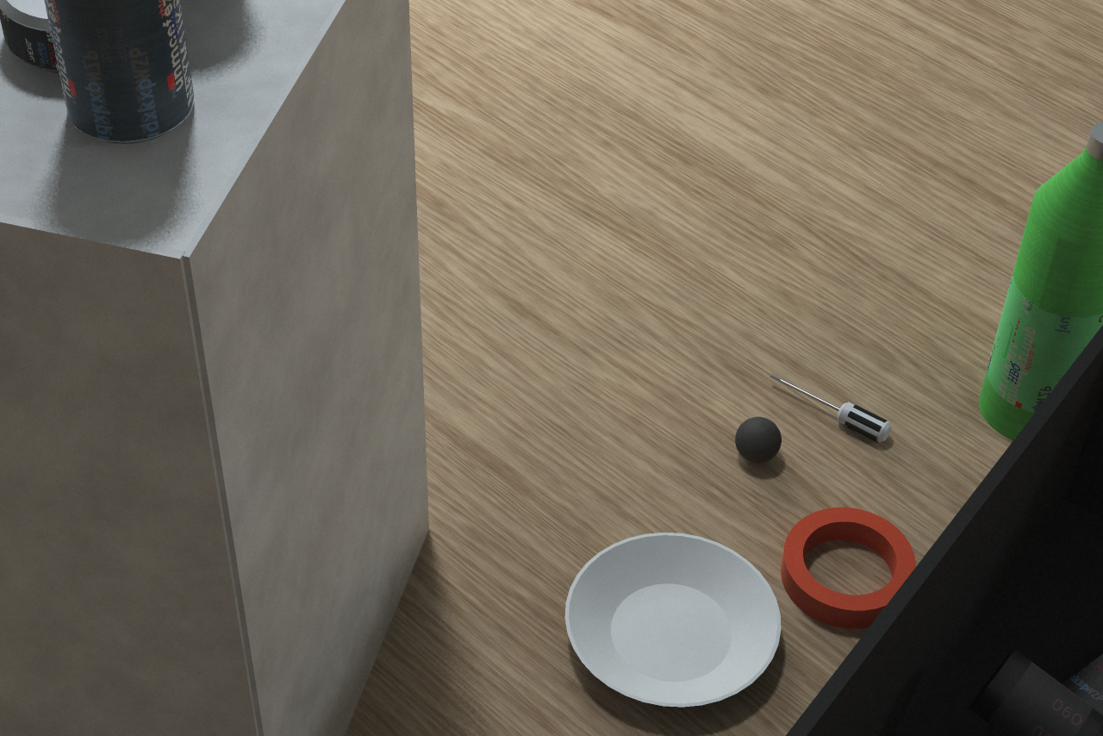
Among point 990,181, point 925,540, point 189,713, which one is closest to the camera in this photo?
point 189,713

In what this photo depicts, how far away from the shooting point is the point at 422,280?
5.813 ft

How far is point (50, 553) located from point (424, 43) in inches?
41.06

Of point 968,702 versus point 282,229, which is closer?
point 282,229

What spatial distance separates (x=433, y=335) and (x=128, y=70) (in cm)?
80.4

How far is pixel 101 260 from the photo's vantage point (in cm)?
92.2

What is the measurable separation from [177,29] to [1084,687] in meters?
0.869

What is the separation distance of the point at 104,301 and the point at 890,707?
0.689 m

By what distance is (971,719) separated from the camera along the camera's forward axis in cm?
143.6

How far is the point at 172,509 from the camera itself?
1.052 m

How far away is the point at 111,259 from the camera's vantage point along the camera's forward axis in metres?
0.920

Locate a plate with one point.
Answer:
[673,620]

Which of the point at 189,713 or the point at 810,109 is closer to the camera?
the point at 189,713

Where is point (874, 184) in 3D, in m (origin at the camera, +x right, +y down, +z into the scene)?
(0.325, -0.185, 1.886)

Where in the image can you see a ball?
(758, 439)

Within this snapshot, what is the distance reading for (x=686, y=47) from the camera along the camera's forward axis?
2042mm

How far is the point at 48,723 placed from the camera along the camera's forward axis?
126.2 cm

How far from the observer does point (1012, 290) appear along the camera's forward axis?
1565 mm

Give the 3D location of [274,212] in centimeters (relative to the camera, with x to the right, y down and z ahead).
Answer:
(-15.1, -8.5, 101.6)
